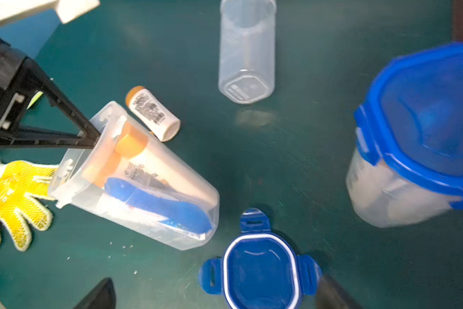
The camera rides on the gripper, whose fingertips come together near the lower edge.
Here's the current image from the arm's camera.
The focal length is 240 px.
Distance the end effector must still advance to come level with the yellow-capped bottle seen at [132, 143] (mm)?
115
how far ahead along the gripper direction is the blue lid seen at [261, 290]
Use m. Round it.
0.10
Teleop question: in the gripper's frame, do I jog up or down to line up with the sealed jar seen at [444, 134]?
up
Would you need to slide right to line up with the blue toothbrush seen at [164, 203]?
no
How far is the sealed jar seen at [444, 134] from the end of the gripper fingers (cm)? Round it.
15
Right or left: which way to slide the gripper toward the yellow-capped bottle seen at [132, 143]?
left
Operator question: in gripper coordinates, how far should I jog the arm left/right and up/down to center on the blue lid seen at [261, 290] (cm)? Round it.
5 to the right / 14 down
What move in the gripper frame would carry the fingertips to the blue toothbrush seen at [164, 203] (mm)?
43 to the left / 44 down / 114 forward
